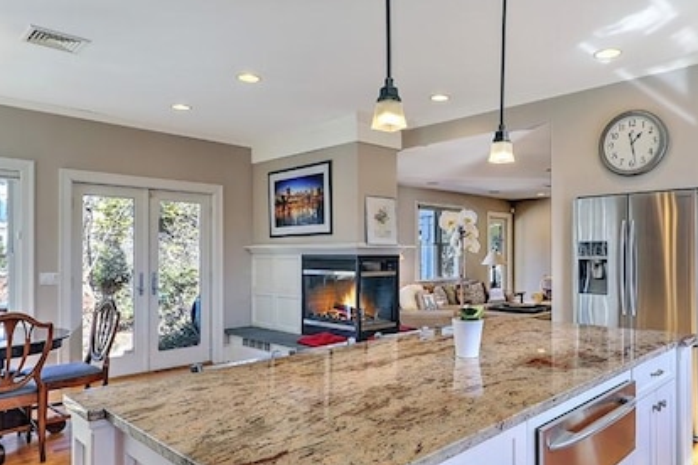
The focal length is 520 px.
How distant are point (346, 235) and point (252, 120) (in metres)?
1.50

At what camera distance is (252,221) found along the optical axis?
6.53 meters

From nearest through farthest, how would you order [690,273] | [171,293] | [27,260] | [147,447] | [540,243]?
[147,447] → [690,273] → [27,260] → [171,293] → [540,243]

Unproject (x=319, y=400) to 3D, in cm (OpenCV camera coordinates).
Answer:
(-8, 49, 153)

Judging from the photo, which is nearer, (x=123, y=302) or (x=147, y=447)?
(x=147, y=447)

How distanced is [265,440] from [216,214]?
205 inches

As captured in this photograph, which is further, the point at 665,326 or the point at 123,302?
the point at 123,302

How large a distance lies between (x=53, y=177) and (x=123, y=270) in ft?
3.55

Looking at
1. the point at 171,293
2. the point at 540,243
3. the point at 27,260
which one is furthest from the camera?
the point at 540,243

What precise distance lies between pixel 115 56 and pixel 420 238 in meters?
6.00

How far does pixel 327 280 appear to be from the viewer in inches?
219

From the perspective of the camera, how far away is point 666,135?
3.45 m

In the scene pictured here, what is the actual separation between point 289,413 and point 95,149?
15.6 ft

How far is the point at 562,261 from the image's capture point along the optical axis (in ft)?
13.3

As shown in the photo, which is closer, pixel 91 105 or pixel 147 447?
pixel 147 447

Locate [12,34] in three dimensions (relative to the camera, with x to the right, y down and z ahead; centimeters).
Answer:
(-200, -119, 343)

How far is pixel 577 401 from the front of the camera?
5.36 ft

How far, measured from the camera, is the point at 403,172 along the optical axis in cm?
730

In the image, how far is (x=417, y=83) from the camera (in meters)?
4.09

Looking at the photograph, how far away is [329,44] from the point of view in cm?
340

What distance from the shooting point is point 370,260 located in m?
5.34

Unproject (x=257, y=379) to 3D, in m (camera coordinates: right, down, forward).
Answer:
(-0.30, 0.50, 1.79)

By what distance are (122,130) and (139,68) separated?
5.87 ft
